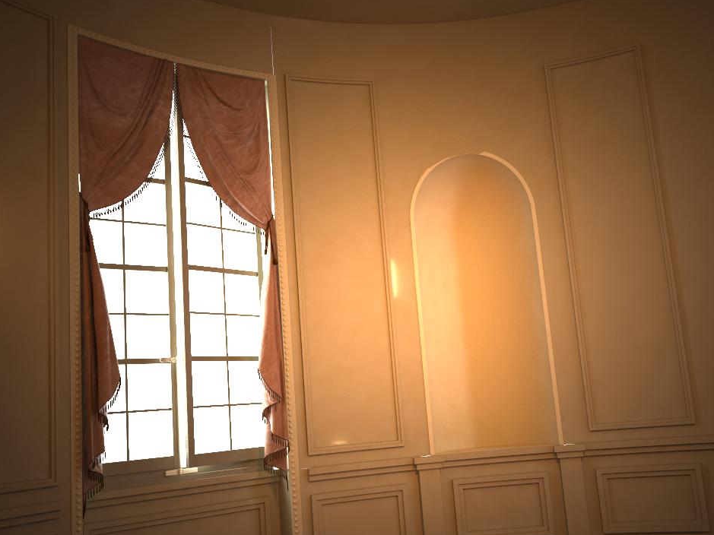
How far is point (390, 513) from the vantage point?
464 cm

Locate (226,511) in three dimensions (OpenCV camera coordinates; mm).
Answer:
(-877, 1639, 4485)

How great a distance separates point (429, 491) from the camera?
466 centimetres

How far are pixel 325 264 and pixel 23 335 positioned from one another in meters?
2.02

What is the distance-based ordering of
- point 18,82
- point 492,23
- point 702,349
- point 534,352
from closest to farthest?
point 18,82, point 702,349, point 534,352, point 492,23

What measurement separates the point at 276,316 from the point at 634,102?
307 centimetres

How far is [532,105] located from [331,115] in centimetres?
155

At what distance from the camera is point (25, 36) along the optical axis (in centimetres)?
418

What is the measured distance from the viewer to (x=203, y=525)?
4405 mm

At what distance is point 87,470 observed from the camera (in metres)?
3.96

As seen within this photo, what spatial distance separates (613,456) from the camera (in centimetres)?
461

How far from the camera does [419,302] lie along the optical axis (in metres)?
5.00

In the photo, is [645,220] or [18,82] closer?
[18,82]

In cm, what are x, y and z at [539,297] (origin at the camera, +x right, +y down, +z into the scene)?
(138, 23, 503)

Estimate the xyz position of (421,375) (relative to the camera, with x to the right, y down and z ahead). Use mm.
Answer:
(474, 788, 4887)

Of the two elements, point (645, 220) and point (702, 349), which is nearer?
point (702, 349)

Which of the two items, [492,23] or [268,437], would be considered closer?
[268,437]

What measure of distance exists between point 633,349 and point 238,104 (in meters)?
3.33

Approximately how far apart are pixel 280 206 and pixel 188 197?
64 cm

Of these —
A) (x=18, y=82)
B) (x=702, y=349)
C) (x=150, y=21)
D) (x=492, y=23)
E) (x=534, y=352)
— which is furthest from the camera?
(x=492, y=23)

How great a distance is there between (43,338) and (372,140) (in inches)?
107

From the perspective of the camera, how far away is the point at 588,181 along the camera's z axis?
5.02m

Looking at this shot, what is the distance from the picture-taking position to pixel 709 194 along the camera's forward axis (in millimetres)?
4631
